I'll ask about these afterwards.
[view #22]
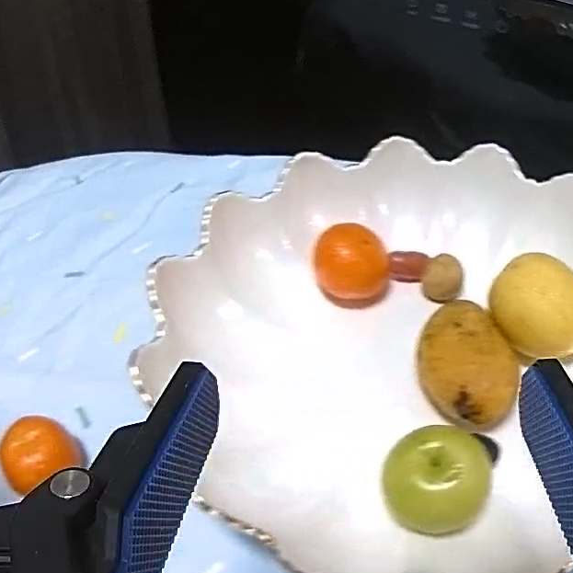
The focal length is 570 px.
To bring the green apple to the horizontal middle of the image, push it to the left.
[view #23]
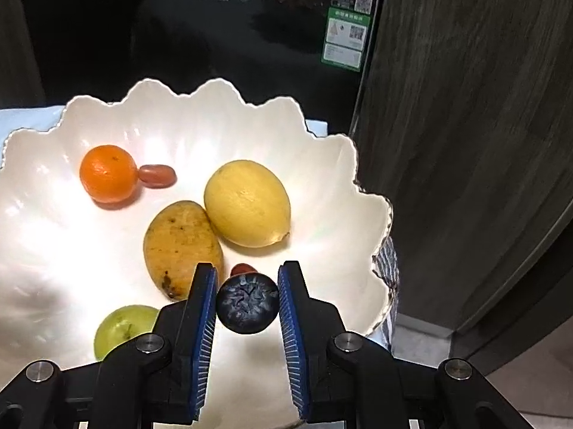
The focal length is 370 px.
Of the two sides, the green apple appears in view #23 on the left.
